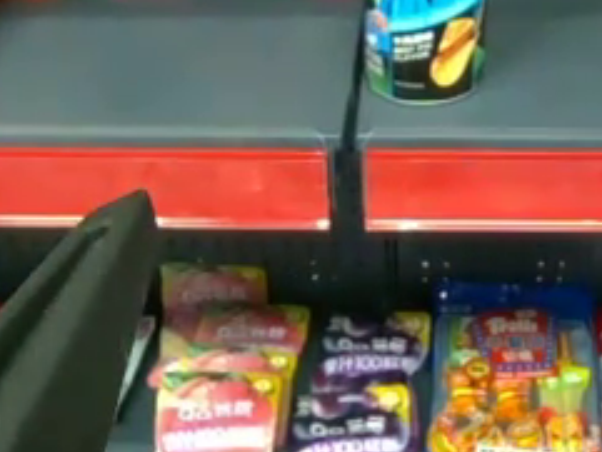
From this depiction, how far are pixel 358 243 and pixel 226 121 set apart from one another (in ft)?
1.452

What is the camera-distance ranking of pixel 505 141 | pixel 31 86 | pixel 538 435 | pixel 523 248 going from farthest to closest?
pixel 523 248 > pixel 538 435 > pixel 31 86 > pixel 505 141

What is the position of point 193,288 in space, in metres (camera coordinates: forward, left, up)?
(0.883, 0.108, -0.067)

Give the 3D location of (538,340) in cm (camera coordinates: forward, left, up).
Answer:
(77.1, -23.2, -11.2)

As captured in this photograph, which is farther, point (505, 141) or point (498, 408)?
point (498, 408)

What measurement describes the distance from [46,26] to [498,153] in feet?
1.001

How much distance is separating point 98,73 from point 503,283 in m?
0.510

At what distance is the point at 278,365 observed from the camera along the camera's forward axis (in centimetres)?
78.3

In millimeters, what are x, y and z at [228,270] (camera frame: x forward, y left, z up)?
(885, 72, -49)

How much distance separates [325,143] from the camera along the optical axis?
0.411 meters

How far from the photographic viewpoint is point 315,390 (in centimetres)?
78.3

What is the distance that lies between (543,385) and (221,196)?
1.445ft

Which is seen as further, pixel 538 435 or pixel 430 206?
pixel 538 435

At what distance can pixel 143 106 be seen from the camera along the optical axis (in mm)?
446

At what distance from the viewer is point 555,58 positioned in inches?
18.00

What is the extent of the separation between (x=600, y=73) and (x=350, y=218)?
16.3 centimetres

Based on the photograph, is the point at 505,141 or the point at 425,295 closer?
the point at 505,141

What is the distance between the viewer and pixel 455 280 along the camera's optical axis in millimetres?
856

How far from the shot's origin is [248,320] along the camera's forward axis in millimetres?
846

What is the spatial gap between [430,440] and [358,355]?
129 millimetres

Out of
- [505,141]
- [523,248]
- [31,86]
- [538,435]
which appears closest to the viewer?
[505,141]

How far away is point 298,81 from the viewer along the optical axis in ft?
1.500

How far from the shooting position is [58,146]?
432mm
